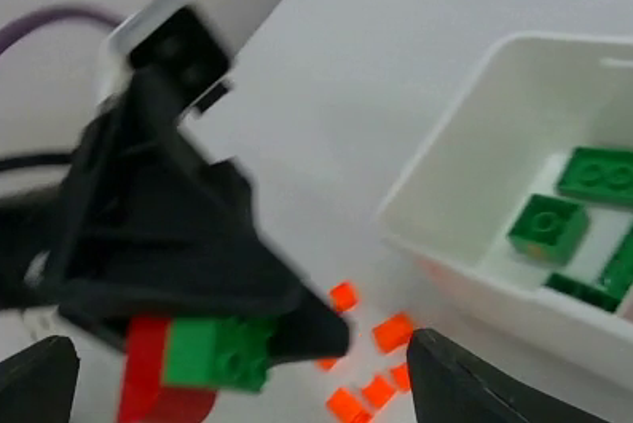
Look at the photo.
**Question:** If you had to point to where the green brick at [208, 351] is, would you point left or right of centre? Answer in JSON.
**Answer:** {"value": "left"}

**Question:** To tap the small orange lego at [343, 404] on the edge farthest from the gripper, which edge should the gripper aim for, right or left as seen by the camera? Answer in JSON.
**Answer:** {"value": "right"}

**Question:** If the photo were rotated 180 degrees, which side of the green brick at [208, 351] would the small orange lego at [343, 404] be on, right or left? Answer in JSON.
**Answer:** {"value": "left"}

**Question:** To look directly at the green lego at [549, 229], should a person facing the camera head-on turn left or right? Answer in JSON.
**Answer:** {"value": "left"}

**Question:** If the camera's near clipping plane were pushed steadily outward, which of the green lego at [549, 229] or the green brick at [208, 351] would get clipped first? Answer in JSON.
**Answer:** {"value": "the green brick"}

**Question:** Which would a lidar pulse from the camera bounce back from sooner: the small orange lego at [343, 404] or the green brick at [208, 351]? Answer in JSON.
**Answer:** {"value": "the green brick"}

